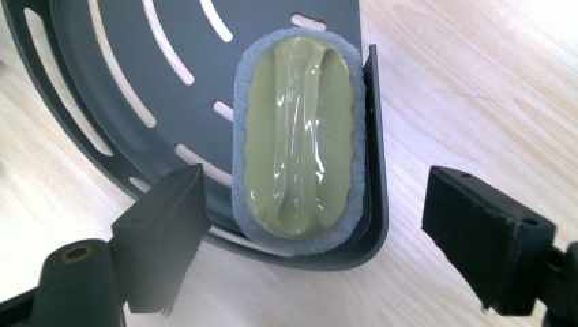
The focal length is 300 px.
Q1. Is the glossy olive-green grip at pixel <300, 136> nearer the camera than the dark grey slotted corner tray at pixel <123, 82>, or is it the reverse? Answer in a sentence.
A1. Out of the glossy olive-green grip at pixel <300, 136> and the dark grey slotted corner tray at pixel <123, 82>, closest to the camera is the glossy olive-green grip.

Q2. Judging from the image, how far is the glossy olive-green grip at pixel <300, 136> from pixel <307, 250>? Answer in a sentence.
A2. The glossy olive-green grip at pixel <300, 136> and pixel <307, 250> are 0.066 m apart.

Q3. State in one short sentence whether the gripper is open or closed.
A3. The gripper is open, with its two jaws apart.

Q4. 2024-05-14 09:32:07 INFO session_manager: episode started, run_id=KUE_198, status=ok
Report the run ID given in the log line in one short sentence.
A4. The run ID is KUE_198.

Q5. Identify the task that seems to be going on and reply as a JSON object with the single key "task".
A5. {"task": "picking up a scrubbing sponge from a corner tray or placing it there"}

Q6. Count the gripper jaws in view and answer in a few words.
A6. Two gripper jaws.

